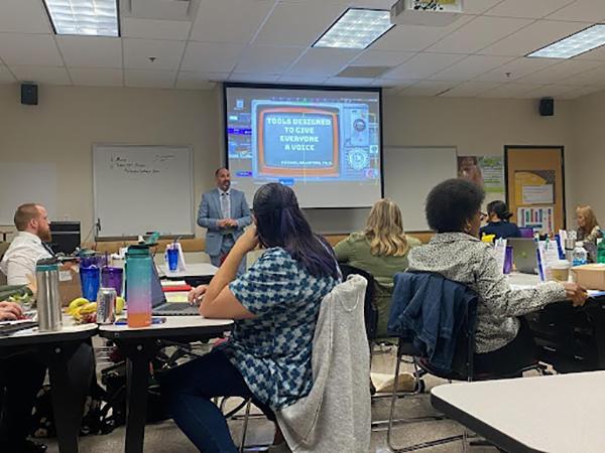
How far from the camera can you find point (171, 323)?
1.89 meters

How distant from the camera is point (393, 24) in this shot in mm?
4531

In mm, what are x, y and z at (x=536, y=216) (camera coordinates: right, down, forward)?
(3017, -123, 7566)

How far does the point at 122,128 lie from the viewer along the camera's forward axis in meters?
6.33

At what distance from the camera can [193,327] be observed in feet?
6.00

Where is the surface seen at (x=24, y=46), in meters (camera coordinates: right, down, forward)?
(-2.30, -1.49, 4.87)

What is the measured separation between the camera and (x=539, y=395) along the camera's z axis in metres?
0.96

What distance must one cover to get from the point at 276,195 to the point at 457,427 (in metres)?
1.70

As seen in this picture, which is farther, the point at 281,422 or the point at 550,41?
the point at 550,41

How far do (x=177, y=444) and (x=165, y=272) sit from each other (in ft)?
4.19

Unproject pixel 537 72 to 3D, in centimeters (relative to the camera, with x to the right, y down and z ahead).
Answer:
(250, -163, 623)

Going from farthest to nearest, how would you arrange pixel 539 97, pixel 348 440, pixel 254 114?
pixel 539 97 → pixel 254 114 → pixel 348 440

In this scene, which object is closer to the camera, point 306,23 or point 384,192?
point 306,23

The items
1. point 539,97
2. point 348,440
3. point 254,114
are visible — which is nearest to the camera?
point 348,440

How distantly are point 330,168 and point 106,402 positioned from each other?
13.4ft

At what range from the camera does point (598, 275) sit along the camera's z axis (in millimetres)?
2422

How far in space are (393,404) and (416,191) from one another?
4748 millimetres

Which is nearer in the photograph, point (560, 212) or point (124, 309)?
point (124, 309)

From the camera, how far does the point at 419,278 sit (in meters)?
2.40

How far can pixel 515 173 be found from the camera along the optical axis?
24.5ft

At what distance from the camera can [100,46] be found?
494cm

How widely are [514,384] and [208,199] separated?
4.92m

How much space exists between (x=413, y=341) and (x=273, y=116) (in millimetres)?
4326
